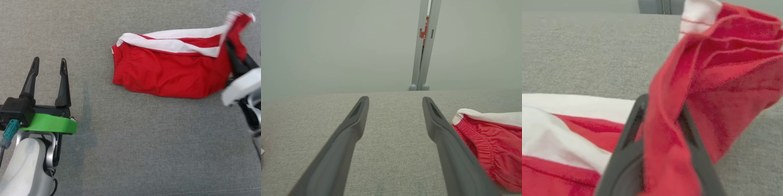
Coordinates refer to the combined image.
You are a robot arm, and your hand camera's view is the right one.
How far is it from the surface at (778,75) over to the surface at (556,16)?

28.6 cm

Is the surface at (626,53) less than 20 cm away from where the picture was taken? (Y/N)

N

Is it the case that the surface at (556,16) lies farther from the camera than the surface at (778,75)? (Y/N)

Y

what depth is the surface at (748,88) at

13.1 cm

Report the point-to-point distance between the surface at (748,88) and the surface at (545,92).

17.2 cm

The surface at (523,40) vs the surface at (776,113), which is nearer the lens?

the surface at (776,113)

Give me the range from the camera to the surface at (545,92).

24.7 cm

